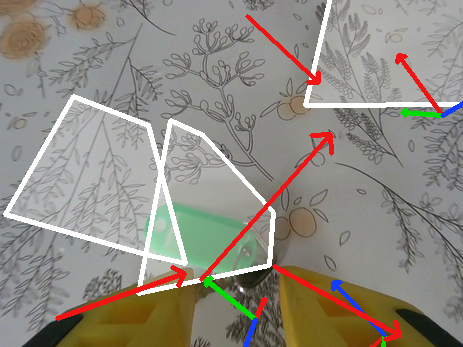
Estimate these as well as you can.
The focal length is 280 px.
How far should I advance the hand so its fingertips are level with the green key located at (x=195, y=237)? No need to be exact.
0.02 metres
